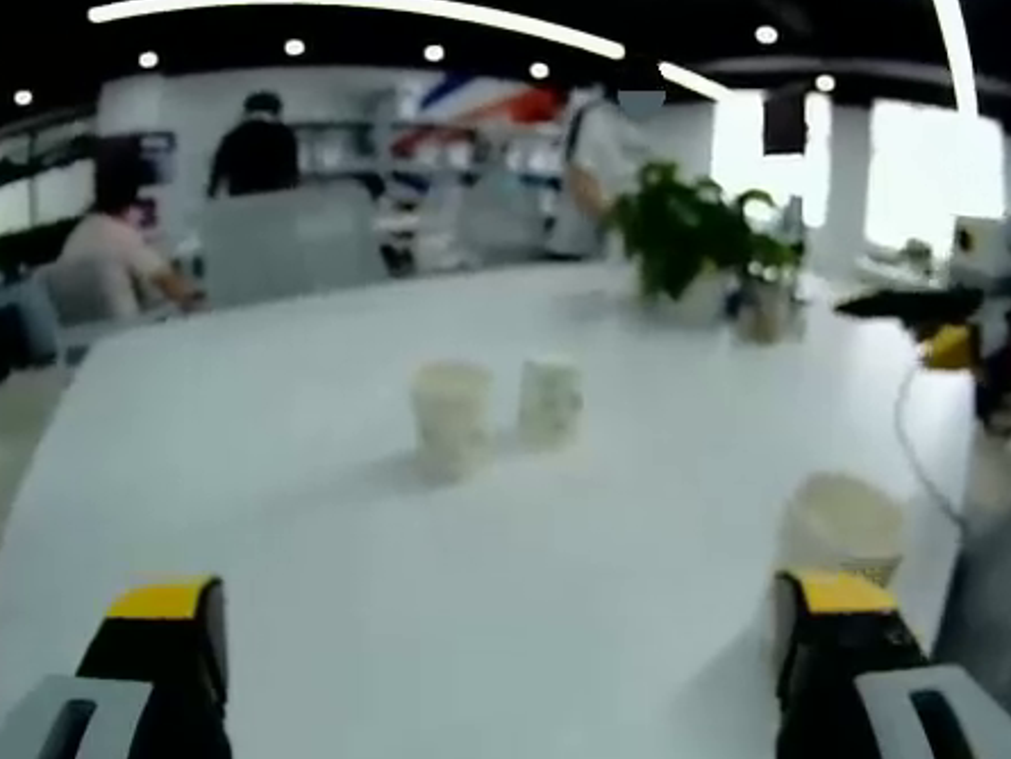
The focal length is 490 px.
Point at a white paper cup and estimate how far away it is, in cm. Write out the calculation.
Position in the image: (450, 389)
Opposite edges: (416, 421), (487, 421)
Apparent span = 487 - 416 = 71 px
Real span: about 5.7 cm
Distance from the camera = focal length * real span / apparent span = 490 * 5.7 / 71 = 39.3 cm
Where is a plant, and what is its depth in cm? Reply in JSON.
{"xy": [678, 226], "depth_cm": 73.4}
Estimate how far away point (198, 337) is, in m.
0.788
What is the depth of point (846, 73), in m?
3.061
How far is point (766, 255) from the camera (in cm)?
73.2
